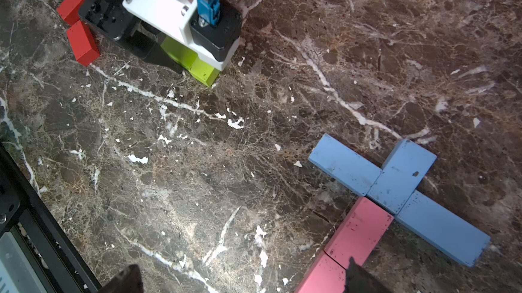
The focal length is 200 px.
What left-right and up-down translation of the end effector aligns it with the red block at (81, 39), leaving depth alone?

24.4 centimeters left, 10.2 centimeters up

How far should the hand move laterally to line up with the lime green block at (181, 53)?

7.9 centimeters left

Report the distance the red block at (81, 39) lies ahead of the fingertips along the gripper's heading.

28.2 centimeters

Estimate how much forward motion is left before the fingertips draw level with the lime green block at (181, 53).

22.3 centimeters

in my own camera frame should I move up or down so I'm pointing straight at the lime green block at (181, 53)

up

